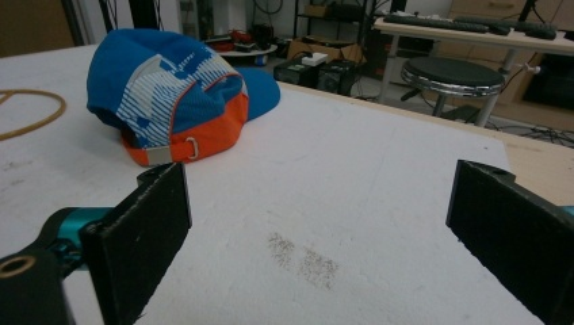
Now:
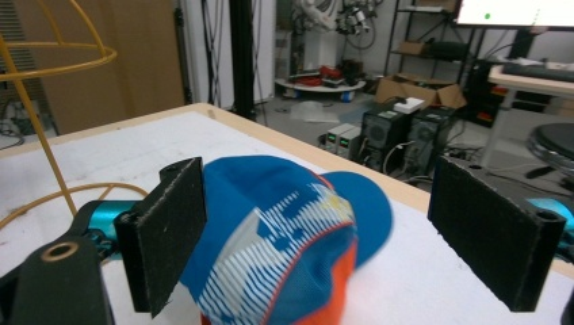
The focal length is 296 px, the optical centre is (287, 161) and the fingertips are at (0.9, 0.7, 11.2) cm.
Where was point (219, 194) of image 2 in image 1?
[125, 45]
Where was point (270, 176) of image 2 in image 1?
[170, 43]
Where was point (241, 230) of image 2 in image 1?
[147, 64]
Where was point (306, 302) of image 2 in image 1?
[204, 107]
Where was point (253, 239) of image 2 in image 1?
[158, 69]
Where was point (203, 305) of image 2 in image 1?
[121, 113]
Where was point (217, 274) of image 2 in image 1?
[130, 90]
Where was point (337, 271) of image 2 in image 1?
[230, 105]
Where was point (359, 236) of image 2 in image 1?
[250, 98]
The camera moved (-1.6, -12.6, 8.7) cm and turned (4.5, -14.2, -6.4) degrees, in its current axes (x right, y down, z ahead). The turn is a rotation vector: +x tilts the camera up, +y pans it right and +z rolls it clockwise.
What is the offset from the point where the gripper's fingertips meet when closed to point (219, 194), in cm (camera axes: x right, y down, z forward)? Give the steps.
Match in image 1: (125, 45)
Lens distortion: small
With the camera's turn undone = (125, 45) rotated by (-4.5, 14.2, 6.4) degrees = (224, 69)
Parallax in y = 69 - 194 = -125 px
Pixels from centre = 69 - 161 = -92 px
Depth = (focal length * move down - pixels from centre * move ahead) / parallax = (296 * (-12.6) - (-92) * 8.7) / (-125) = (-3729.6 - (-800.4)) / (-125) = -2929.2 / (-125) = 23.4 cm
Right of the camera = (x - centre x) * depth / focal length = (219 - 287) * 23.4 / 296 = -5.4 cm
Down from the camera = (y - centre y) * depth / focal length = (194 - 161) * 23.4 / 296 = 2.6 cm
From the fingertips = (right, down, depth) - fingertips = (-5.4, 2.6, 23.4) - (0.9, 0.7, 11.2) = (-6.3, 1.9, 12.2) cm
Between the fingers? no
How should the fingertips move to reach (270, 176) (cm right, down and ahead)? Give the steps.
Match in image 1: (170, 43)
Lens distortion: small
With the camera's turn undone = (170, 43) rotated by (-4.5, 14.2, 6.4) degrees = (262, 68)
Parallax in y = 68 - 176 = -108 px
Pixels from centre = 68 - 161 = -93 px
Depth = (focal length * move down - pixels from centre * move ahead) / parallax = (296 * (-12.6) - (-93) * 8.7) / (-108) = (-3729.6 - (-809.1)) / (-108) = -2920.5 / (-108) = 27.0 cm
Right of the camera = (x - centre x) * depth / focal length = (270 - 287) * 27.0 / 296 = -1.6 cm
Down from the camera = (y - centre y) * depth / focal length = (176 - 161) * 27.0 / 296 = 1.4 cm
From the fingertips = (right, down, depth) - fingertips = (-1.6, 1.4, 27.0) - (0.9, 0.7, 11.2) = (-2.5, 0.7, 15.8) cm
Between the fingers? no
